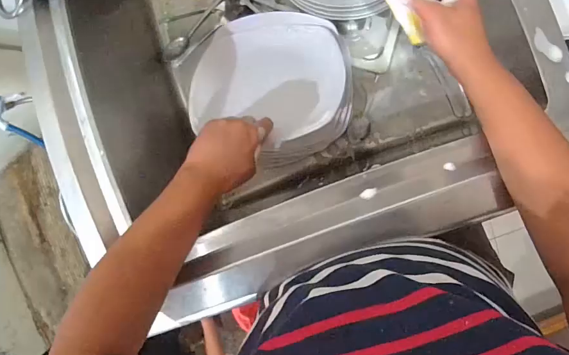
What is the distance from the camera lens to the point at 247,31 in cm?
63.3

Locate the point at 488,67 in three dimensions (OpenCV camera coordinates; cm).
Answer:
(18.3, -11.1, 32.5)

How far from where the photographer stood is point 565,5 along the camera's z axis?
1.453 feet

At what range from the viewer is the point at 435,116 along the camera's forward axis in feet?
2.155

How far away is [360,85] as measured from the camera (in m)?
0.675

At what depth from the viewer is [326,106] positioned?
561 mm

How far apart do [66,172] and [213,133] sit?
193mm

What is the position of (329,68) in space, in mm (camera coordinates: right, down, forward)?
(64, -168, 587)

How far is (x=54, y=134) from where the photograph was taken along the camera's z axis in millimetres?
438

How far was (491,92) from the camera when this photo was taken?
325mm

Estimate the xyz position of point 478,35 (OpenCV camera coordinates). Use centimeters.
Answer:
(17.4, -14.3, 32.7)

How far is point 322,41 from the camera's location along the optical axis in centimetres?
60.4

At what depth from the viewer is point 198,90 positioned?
604mm
